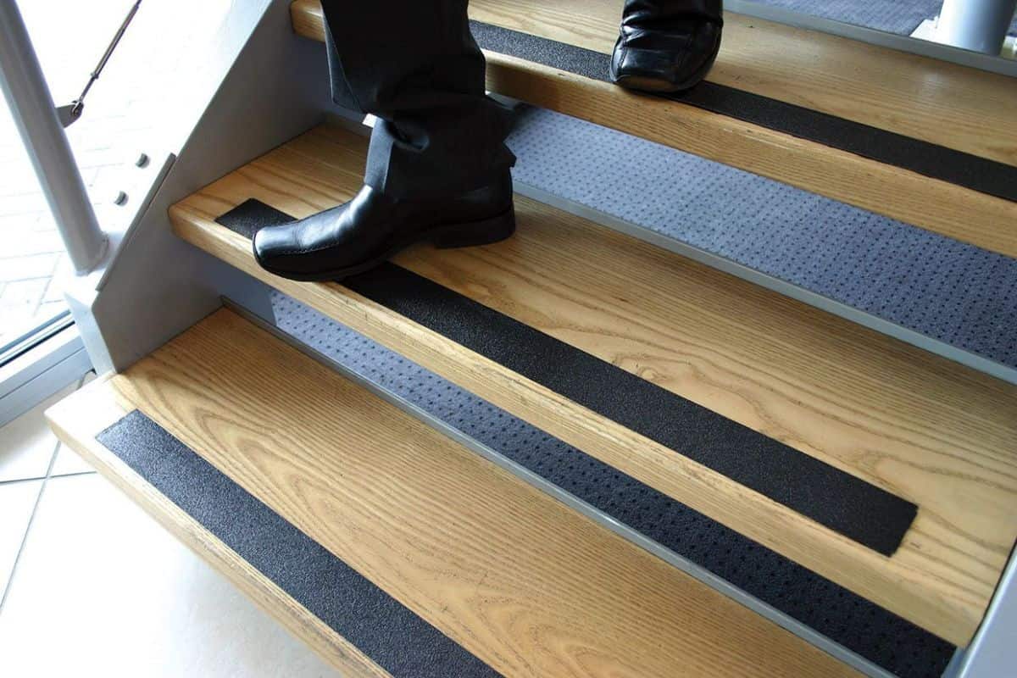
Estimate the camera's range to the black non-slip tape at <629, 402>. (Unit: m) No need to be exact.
Roughly 1.3 metres from the viewpoint.

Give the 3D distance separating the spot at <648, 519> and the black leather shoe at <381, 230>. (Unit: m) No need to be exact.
About 0.4 metres.

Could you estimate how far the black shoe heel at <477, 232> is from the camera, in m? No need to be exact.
Approximately 1.5 metres.

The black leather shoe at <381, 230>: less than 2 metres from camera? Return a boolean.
true

